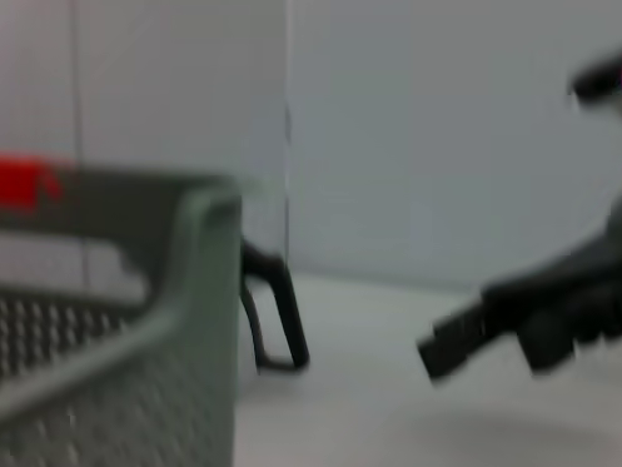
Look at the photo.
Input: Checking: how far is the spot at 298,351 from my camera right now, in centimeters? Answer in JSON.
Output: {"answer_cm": 55}
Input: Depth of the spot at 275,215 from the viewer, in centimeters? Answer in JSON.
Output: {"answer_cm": 93}
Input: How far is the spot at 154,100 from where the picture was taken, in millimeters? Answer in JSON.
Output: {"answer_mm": 669}
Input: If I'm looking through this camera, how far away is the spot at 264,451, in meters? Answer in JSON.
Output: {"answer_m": 0.48}
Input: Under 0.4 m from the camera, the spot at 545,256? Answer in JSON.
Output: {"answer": false}
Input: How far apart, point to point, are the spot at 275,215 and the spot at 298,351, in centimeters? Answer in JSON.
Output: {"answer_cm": 40}
